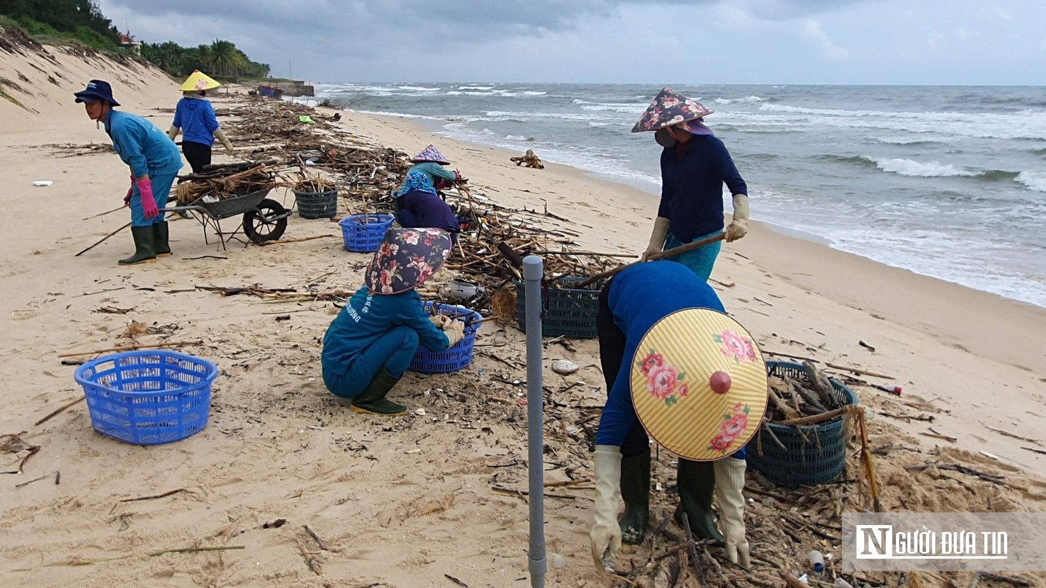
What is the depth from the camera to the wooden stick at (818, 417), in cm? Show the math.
Opposite edges: (775, 423), (854, 405)
Real size across the line of sight ≈ 37.4 cm
Size in the image = sqrt((854 - 775)^2 + (423 - 405)^2) = 81 px
Focal length ≈ 700 px
Distance from the camera = focal length * real size / size in the image = 700 * 37.4 / 81 = 323.2 cm
